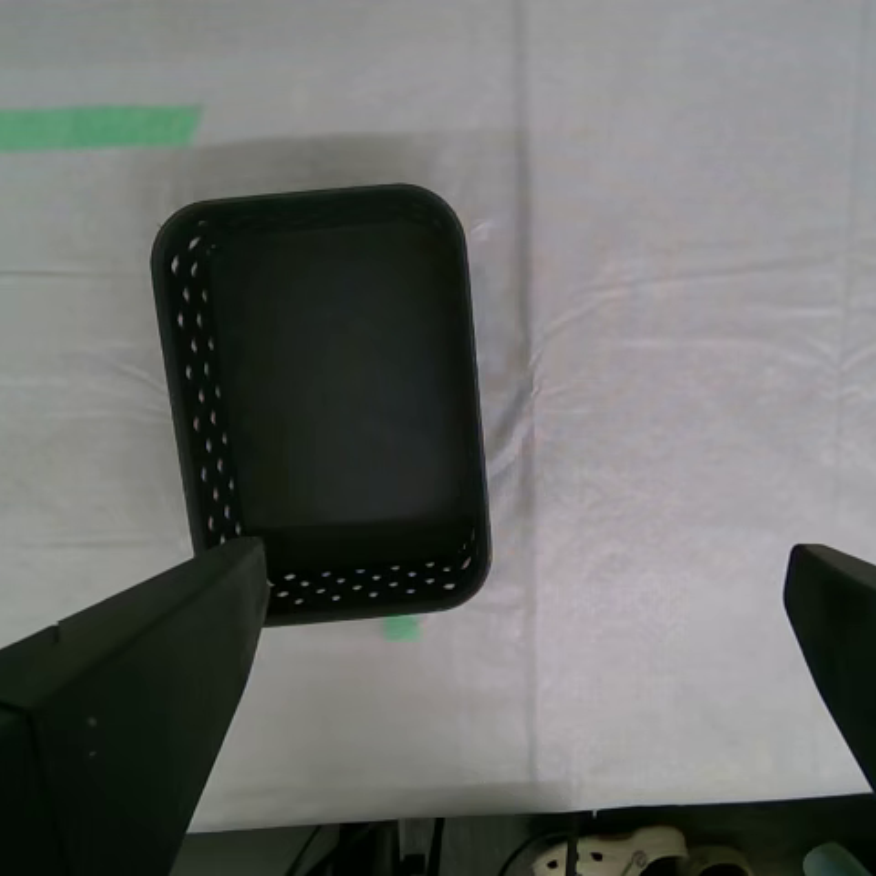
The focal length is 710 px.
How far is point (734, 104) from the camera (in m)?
0.356
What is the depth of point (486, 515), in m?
0.339
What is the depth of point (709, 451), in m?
0.386
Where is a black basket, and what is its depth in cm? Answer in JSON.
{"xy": [316, 309], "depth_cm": 36.4}
